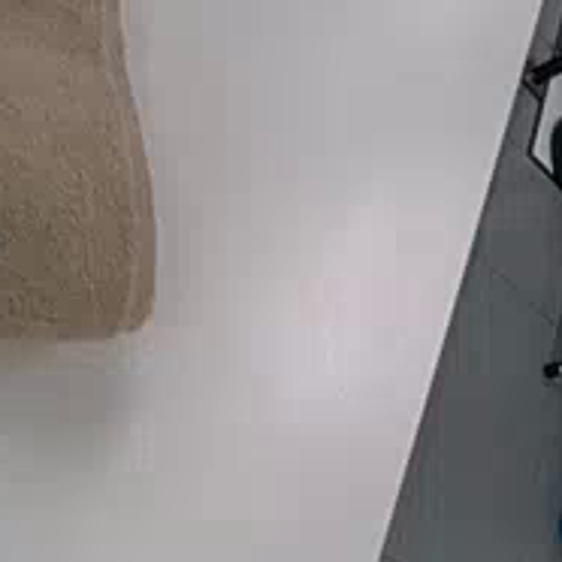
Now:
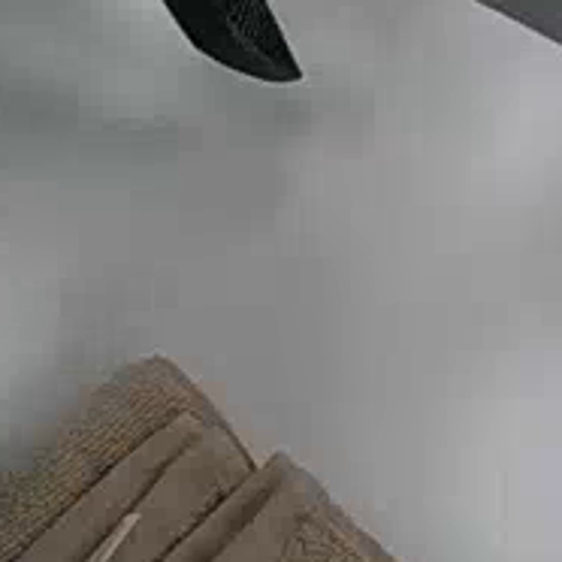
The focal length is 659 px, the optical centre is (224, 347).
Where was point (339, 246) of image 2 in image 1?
out of view
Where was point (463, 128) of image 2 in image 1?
out of view
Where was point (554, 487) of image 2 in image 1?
[166, 147]
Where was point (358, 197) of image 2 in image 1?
out of view
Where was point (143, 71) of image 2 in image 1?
out of view
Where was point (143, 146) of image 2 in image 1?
out of view
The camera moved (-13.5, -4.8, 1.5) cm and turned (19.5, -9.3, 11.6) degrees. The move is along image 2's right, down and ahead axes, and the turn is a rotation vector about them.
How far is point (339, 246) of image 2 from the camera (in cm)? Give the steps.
Same point in image 1: out of view, so can't triangulate
Depth by eye ~ 33.4 cm
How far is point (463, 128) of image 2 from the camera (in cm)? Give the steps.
Same point in image 1: out of view, so can't triangulate
Depth by eye ~ 42.4 cm
